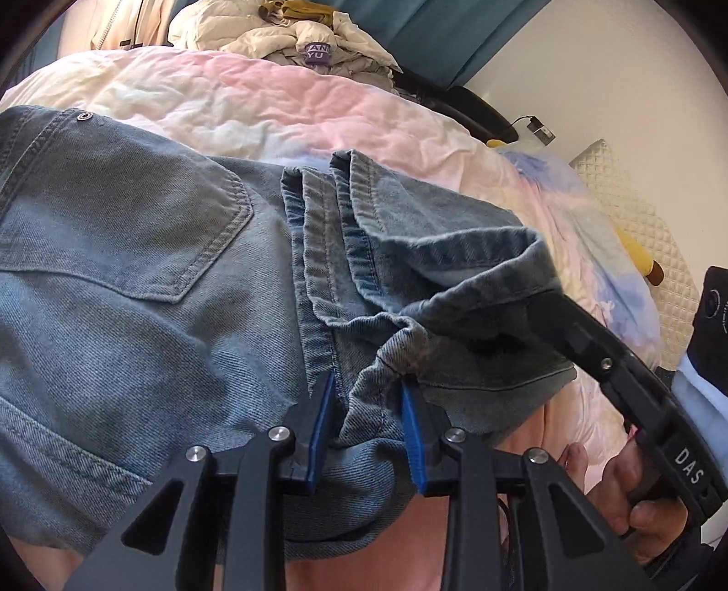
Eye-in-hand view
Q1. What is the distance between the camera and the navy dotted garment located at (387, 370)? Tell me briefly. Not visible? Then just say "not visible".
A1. not visible

Q2. Point to a pink duvet, then give the depth in metres. Not visible? Then just say "not visible".
A2. (272, 103), 0.276 m

